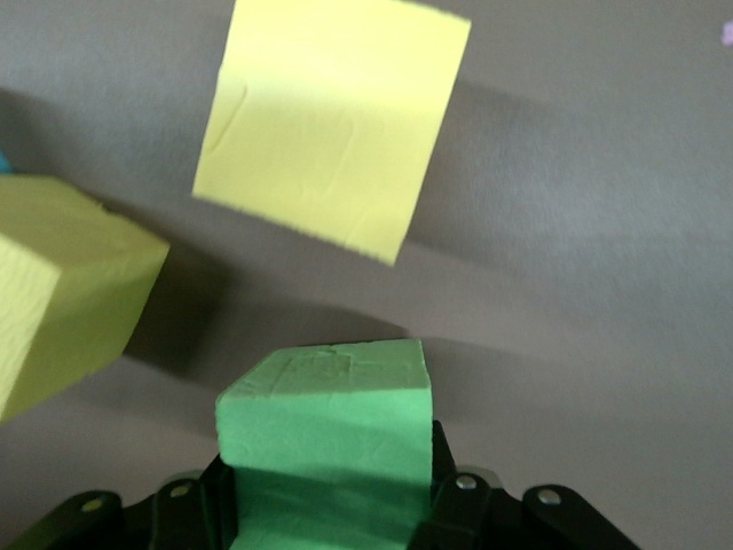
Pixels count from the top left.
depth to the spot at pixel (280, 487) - 4.8 inches.
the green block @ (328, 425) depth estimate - 4.6 inches.
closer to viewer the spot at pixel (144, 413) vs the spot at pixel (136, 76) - The spot at pixel (136, 76).
